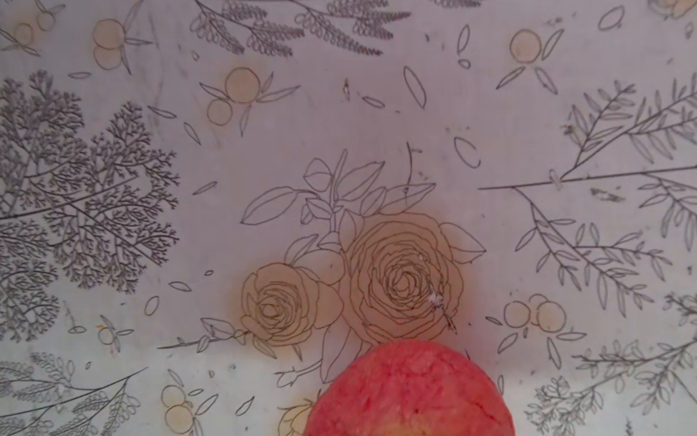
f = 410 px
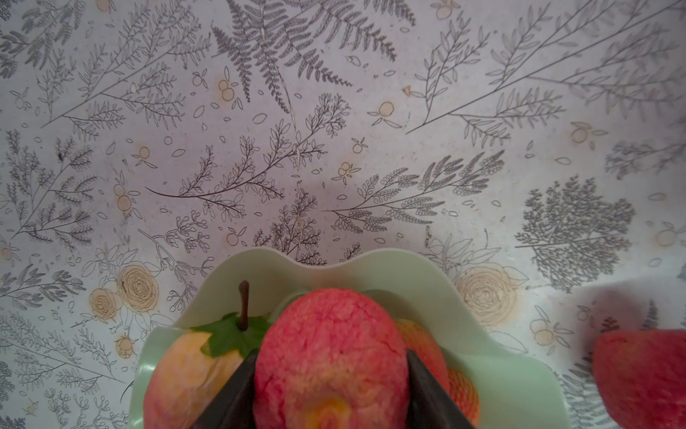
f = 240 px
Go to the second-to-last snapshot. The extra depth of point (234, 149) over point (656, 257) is 4cm.
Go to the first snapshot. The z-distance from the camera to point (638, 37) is 11cm.
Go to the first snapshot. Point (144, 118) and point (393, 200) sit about 9cm from each other.
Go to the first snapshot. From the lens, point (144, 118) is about 15cm away.
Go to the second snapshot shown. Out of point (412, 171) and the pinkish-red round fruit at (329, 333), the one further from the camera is point (412, 171).
